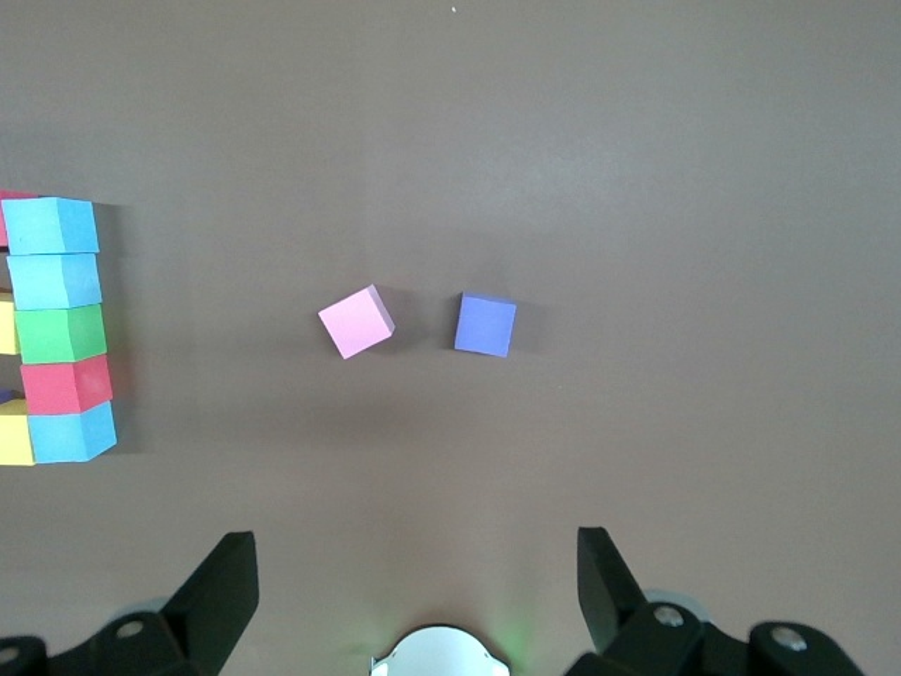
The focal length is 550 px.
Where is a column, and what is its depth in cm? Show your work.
Location: (55, 335)
Opposite edges: (39, 198), (61, 461)
Apparent size = sqrt((61 - 39)^2 + (461 - 198)^2) = 264 px
True size: about 29.8 cm
Depth = focal length * true size / apparent size = 550 * 29.8 / 264 = 62.1 cm
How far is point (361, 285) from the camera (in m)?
0.656
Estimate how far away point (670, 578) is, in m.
0.726
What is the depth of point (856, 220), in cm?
63.9
